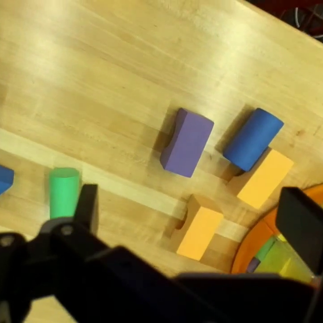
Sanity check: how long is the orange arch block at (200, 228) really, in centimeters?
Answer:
Roughly 8.5 cm.
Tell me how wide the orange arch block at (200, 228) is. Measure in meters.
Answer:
It's about 0.043 m across.
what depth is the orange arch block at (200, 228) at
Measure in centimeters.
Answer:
Roughly 43.5 cm.
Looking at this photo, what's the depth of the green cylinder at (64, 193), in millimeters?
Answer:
Somewhere near 409 mm.
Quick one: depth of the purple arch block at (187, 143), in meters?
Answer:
Estimated at 0.398 m.
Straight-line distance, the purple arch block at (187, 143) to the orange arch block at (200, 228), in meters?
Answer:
They're about 0.119 m apart.
